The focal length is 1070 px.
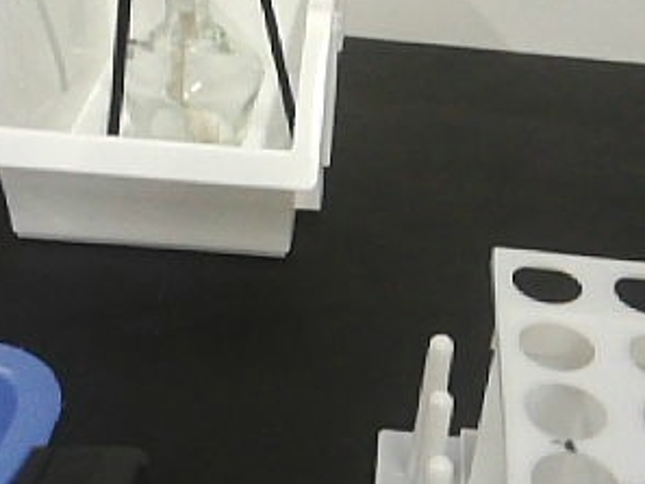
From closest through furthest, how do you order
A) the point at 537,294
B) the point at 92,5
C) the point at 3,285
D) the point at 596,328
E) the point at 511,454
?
the point at 511,454 < the point at 596,328 < the point at 537,294 < the point at 3,285 < the point at 92,5

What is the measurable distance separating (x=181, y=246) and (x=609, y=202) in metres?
0.230

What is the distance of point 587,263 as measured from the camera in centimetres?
35.9

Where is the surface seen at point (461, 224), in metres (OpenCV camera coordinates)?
(0.071, -0.009, 0.549)

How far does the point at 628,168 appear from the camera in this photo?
608 millimetres

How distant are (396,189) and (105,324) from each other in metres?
0.179

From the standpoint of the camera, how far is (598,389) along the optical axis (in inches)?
12.02

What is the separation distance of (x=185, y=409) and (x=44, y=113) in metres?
0.195

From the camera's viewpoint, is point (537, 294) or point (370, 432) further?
point (370, 432)

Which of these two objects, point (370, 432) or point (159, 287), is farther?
point (159, 287)

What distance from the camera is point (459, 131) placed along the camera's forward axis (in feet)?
2.075

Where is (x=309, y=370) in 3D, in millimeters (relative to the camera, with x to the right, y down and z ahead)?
(-5, 54, 452)

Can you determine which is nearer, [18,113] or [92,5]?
[18,113]

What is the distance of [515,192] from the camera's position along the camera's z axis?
578 mm

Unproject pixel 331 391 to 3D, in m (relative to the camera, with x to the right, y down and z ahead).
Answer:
(0.004, 0.061, 0.441)

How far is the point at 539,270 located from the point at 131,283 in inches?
8.11

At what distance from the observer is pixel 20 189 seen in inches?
19.48

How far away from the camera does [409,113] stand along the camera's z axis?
25.47 inches

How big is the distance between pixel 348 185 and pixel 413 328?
0.123 m

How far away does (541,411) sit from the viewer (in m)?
0.299

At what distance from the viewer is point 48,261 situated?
1.650ft

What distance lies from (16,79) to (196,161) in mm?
102

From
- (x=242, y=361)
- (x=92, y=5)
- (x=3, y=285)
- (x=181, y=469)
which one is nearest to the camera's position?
(x=181, y=469)
